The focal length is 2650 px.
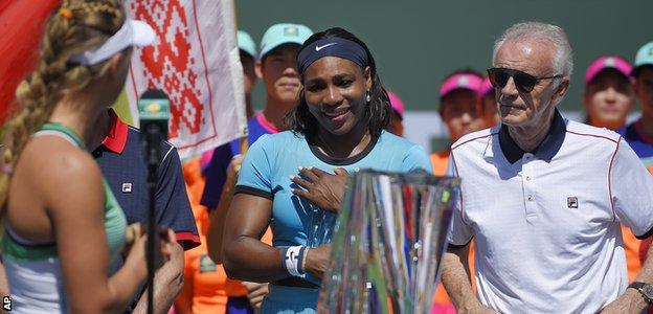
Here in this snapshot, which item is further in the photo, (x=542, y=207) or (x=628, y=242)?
(x=628, y=242)

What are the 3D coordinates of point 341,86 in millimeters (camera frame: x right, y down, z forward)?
(58, -270, 10125)

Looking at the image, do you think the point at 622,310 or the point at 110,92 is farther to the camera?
the point at 622,310

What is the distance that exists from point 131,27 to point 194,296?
681cm

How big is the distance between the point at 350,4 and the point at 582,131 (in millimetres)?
9751

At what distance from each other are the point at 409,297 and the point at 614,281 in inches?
97.7

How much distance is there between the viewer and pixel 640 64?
15.6m

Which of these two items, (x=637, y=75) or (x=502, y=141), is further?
(x=637, y=75)

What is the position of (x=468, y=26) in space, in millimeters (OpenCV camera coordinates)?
(1105, -1015, 20656)

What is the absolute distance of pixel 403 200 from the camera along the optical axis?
7.98 metres

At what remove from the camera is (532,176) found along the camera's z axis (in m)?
10.5

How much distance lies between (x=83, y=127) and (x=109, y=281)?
18.7 inches

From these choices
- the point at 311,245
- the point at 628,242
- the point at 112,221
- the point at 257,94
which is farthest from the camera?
the point at 257,94

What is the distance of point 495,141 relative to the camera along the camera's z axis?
427 inches

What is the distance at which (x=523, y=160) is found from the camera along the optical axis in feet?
34.7

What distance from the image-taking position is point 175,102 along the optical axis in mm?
12711

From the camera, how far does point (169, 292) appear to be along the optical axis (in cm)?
986

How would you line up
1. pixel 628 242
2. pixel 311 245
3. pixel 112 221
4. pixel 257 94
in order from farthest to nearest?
pixel 257 94
pixel 628 242
pixel 311 245
pixel 112 221

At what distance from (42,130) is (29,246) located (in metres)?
0.33

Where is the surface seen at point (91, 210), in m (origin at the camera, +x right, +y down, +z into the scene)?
(-0.64, 0.15, 7.21)

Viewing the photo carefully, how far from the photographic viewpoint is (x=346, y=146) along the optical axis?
1021cm

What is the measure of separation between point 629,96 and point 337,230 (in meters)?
8.78

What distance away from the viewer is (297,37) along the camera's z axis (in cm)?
1407
